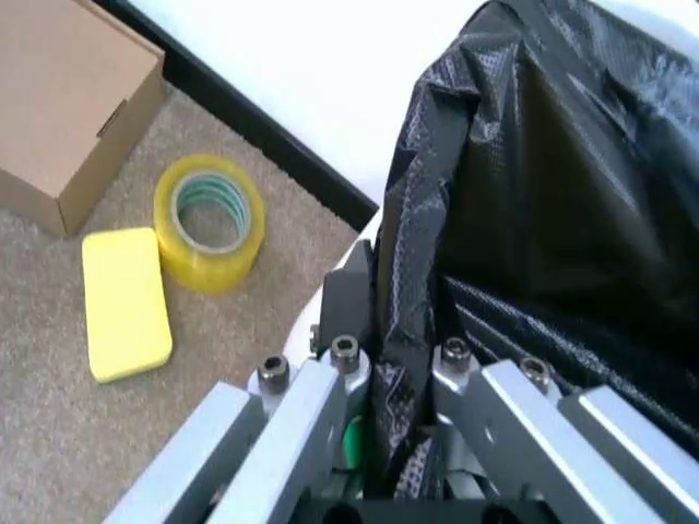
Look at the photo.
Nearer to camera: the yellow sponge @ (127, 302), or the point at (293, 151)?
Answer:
The yellow sponge @ (127, 302).
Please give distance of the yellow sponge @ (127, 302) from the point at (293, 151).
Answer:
~10.0 inches.
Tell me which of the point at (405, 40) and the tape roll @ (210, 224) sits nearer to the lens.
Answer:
The point at (405, 40).
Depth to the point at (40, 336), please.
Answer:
~12.9 inches.
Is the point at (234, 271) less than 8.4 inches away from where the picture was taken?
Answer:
Nope.
